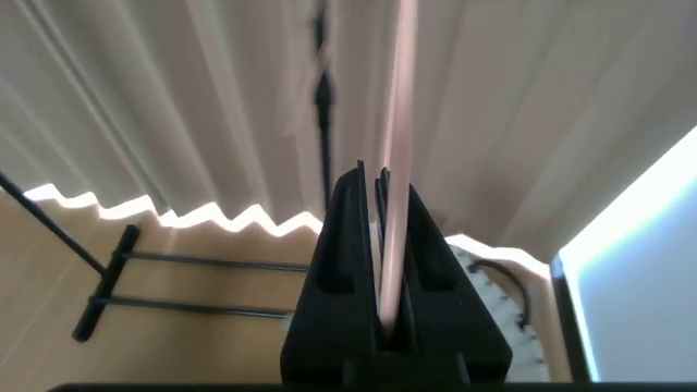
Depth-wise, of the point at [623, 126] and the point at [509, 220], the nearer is the point at [623, 126].
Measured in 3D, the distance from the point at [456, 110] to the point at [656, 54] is thirty-nine centimetres.
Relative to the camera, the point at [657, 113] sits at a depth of seventy-six centimetres.
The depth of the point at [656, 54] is sixty-eight centimetres.
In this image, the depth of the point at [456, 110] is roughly eighty-seven centimetres.
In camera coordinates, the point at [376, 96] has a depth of eighty-three centimetres.
